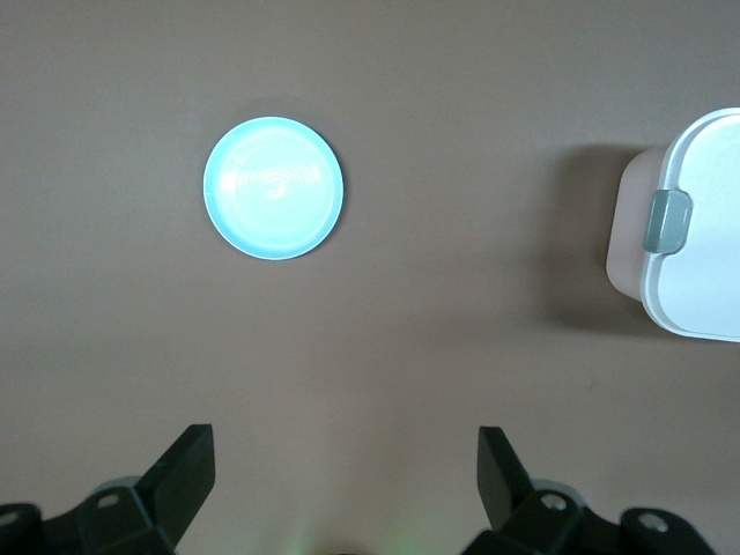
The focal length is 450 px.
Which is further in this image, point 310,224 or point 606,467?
point 606,467

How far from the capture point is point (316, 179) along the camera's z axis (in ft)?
1.96

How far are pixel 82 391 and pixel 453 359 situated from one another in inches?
21.58

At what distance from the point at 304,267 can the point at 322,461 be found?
0.29m

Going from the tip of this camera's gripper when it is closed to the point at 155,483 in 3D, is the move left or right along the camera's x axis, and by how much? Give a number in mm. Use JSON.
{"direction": "left", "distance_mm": 46}

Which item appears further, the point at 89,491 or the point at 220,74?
the point at 89,491

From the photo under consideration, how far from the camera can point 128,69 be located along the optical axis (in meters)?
0.58

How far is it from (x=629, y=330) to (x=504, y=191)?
0.887ft

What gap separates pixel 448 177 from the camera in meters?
0.60

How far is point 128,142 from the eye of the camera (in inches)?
23.57

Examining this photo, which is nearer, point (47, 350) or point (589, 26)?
point (589, 26)

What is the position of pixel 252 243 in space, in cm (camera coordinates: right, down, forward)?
(-16.6, -5.3, 61.3)

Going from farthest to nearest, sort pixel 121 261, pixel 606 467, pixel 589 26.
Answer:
pixel 606 467 → pixel 121 261 → pixel 589 26

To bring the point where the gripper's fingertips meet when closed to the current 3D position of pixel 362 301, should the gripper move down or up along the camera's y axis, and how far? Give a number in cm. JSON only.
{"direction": "up", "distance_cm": 3.6}

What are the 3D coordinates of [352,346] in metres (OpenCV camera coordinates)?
(-0.031, 0.091, 0.643)

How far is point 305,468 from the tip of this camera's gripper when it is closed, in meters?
0.56

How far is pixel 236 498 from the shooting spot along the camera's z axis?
0.69 m

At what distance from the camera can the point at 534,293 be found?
629 mm

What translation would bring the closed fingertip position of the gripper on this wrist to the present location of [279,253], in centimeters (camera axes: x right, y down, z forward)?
(-11.8, -10.1, 44.8)

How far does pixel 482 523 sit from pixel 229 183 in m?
0.63

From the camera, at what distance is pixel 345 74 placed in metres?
0.58

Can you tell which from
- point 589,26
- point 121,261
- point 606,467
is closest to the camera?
point 589,26

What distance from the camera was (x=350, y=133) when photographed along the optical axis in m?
0.59

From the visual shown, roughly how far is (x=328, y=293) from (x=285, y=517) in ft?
1.19

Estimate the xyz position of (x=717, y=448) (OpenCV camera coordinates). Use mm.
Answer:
(514, 248, 665)

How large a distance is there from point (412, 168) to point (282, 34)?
0.786ft

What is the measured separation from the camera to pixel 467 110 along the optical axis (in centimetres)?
58.9
